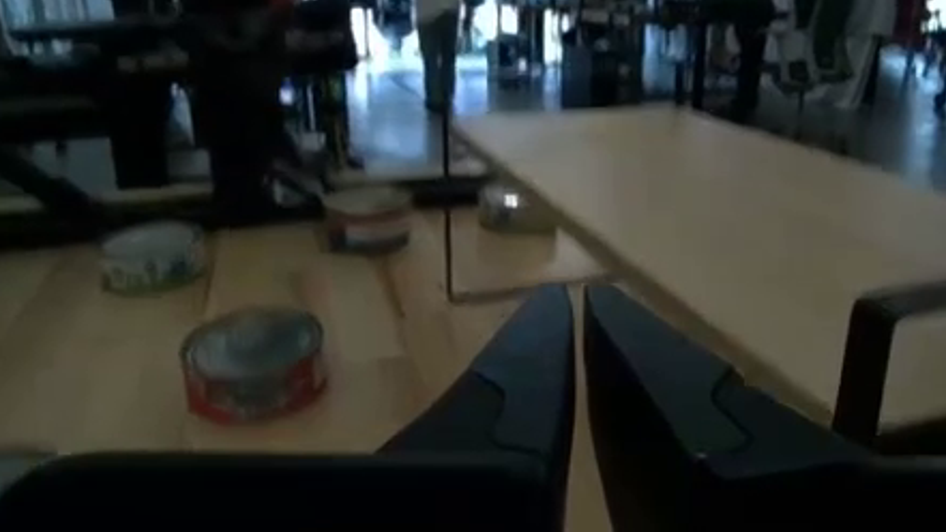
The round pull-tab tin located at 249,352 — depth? 16.3 in
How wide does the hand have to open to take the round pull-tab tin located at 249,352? 3.1 in
